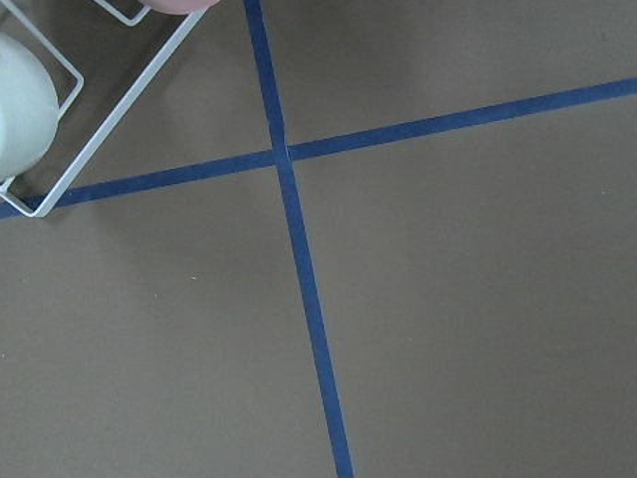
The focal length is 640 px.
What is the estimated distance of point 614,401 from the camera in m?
0.388

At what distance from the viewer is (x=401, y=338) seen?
0.387 m

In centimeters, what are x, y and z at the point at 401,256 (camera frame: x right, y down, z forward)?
(5.0, 1.0, 38.7)

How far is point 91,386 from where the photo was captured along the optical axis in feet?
1.267

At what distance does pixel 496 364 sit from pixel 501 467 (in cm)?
6.3

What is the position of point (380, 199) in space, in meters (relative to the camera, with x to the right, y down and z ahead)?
(0.038, -0.024, 0.387)

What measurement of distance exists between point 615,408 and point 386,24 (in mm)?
270

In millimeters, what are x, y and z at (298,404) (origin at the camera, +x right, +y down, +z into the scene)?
(-12, 100, 387)

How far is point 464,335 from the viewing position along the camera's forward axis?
38.7cm

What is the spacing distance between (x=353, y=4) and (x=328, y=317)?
0.190 m

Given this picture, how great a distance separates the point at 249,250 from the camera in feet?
1.268

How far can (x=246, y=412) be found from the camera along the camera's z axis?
38.7 cm

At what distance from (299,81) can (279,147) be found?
0.137ft

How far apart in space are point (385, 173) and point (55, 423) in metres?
0.252

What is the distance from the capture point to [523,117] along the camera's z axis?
38.7 cm

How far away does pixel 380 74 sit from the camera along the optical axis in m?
0.387

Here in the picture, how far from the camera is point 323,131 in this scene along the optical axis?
387 mm

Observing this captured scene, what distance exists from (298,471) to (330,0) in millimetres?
286
